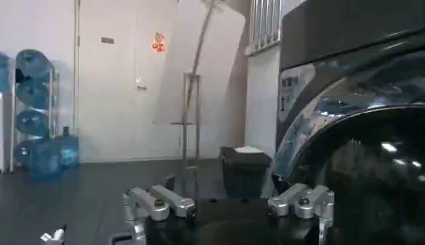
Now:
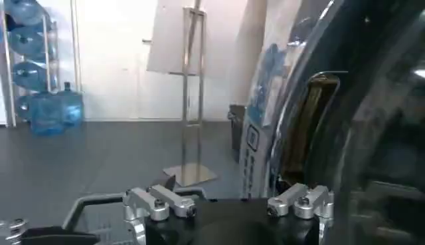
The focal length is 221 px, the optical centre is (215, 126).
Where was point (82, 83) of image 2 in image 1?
[79, 127]
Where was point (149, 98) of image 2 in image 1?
[143, 139]
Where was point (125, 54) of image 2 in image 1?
[121, 100]
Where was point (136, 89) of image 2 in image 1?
[131, 131]
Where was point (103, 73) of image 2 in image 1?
[100, 117]
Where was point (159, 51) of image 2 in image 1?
[163, 107]
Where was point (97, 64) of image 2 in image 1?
[95, 109]
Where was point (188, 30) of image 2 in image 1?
[187, 90]
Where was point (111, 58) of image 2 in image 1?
[109, 103]
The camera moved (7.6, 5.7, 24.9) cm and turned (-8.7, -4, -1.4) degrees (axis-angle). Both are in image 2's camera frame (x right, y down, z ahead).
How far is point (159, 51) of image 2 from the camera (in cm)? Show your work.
Match in image 1: (163, 107)
Lens distortion: small
Corrected for the turn = (163, 107) rotated by (8.7, 4, 1.4) degrees = (179, 72)
Shift in y = 72 − 51 = 21 px
Pixels from centre = 72 − 126 = -54 px
Depth = (focal length × move down − pixels from centre × move ahead) / shift = (221 × 5.7 − (-54) × 24.9) / 21 = (1259.7 − (-1344.6)) / 21 = 2604.3 / 21 = 124.0 cm
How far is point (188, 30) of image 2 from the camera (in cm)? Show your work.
Match in image 1: (187, 90)
Lens distortion: small
Corrected for the turn = (187, 90) rotated by (8.7, 4, 1.4) degrees = (203, 54)
Shift in y = 54 − 30 = 24 px
Pixels from centre = 54 − 126 = -72 px
Depth = (focal length × move down − pixels from centre × move ahead) / shift = (221 × 5.7 − (-72) × 24.9) / 24 = (1259.7 − (-1792.8)) / 24 = 3052.5 / 24 = 127.2 cm
